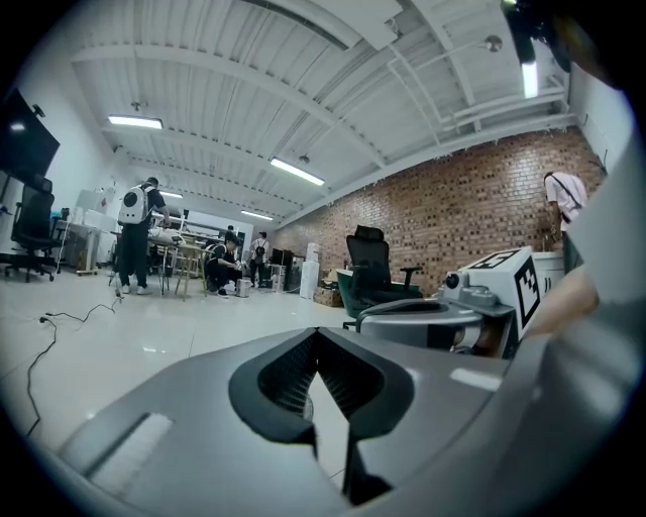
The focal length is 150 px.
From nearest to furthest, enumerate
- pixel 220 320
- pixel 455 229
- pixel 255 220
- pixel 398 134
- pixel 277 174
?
pixel 220 320 → pixel 455 229 → pixel 398 134 → pixel 277 174 → pixel 255 220

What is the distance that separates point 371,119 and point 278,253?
4.019 metres

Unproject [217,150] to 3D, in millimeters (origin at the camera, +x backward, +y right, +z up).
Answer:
(-2387, -2031, 2140)

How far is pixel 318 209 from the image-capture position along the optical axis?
4.202m

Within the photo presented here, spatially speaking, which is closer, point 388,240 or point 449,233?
point 449,233

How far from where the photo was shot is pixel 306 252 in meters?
4.312

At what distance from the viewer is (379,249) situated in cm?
157.0

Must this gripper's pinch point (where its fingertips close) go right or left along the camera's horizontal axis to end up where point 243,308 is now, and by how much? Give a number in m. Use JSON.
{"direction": "left", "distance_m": 0.990}

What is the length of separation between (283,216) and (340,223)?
3.327m

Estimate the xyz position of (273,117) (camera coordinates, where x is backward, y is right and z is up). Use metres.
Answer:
(-1.916, -0.729, 2.262)

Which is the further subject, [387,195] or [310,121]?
[387,195]

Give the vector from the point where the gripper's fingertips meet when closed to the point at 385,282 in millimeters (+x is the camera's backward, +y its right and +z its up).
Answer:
(-1314, 655, -202)

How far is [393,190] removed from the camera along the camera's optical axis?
7.959 feet

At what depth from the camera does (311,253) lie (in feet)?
11.474

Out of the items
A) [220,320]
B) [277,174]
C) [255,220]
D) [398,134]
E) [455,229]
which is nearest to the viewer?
[220,320]

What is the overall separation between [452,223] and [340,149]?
2.306m

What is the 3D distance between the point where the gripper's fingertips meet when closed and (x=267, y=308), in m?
2.155

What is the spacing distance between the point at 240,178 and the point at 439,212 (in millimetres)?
4522

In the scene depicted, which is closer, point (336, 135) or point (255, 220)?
point (336, 135)

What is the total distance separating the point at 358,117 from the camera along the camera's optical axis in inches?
72.17

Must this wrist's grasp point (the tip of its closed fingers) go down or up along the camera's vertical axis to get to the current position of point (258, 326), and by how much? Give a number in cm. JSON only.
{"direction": "down", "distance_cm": 60.4}

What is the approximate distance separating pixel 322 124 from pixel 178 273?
5.628 meters

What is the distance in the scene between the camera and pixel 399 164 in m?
2.354

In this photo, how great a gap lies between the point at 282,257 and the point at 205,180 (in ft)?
10.685

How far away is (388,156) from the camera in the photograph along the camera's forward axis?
2.515 meters

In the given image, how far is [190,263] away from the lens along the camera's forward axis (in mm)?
1726

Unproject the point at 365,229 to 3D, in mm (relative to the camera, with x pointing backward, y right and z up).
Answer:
(-1639, 533, 299)
